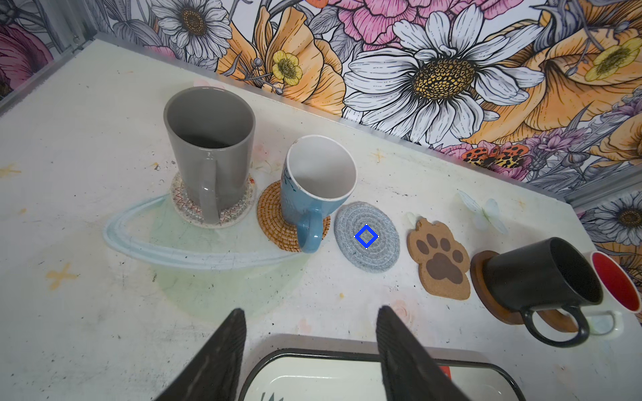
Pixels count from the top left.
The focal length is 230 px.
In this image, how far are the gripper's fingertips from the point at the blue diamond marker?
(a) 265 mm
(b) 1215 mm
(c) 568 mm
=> a
